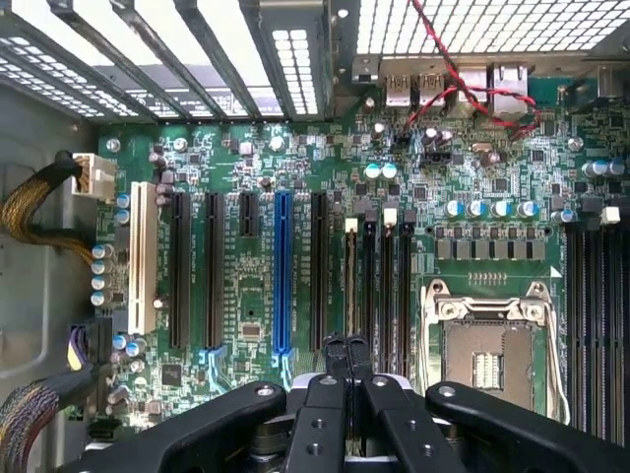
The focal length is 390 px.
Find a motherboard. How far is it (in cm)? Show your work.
Pixel: (257, 240)
Opposite edges: (99, 258), (566, 249)
Size in the image = √((566 - 99)² + (258 - 249)²) = 467 px
True size ≈ 26.9 cm
Depth = focal length × true size / size in the image = 390 × 26.9 / 467 = 22.5 cm
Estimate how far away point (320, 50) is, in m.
0.15
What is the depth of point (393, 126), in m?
0.22
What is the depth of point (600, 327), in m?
0.21
